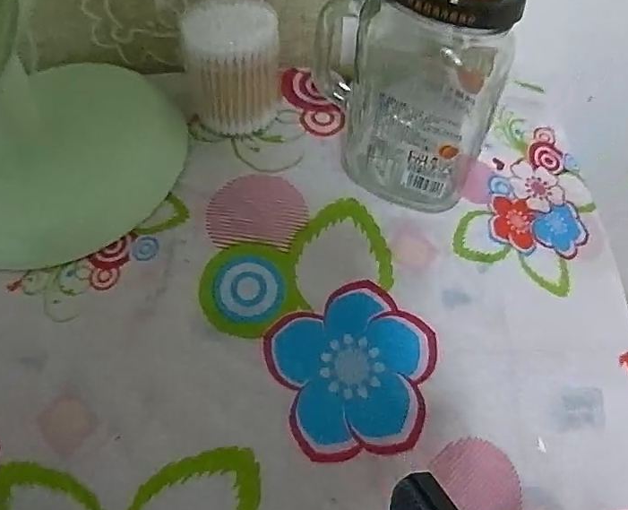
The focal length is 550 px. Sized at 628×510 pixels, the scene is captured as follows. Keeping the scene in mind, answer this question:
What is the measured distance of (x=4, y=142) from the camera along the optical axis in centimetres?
29.1

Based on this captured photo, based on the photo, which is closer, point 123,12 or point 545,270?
point 545,270

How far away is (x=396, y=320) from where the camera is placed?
0.944 feet

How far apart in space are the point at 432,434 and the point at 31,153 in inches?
10.98

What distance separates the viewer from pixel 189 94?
377 millimetres

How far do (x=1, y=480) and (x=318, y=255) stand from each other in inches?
8.14

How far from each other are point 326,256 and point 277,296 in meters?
0.037

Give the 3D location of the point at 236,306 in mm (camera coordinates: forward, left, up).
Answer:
(285, 40, -27)

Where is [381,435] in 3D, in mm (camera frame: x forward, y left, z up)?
(253, -34, -84)

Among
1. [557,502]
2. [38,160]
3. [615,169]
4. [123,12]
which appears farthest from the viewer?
[615,169]

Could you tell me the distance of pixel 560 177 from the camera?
358mm

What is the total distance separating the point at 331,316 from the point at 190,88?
6.94 inches

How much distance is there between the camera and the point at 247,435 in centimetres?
24.8

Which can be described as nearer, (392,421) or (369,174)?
(392,421)

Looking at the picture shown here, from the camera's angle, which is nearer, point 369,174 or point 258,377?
point 258,377

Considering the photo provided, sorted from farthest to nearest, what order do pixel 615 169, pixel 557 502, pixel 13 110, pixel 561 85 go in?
pixel 615 169
pixel 561 85
pixel 13 110
pixel 557 502

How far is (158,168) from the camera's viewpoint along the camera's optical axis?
0.323 m

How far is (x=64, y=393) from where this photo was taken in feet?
0.823

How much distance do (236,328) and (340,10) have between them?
17.8 cm

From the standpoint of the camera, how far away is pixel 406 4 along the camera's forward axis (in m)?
0.223

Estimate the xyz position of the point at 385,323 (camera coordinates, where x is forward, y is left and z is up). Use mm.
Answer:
(286, -38, -35)

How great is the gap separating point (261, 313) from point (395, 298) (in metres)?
0.073

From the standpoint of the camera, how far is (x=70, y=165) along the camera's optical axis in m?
0.307
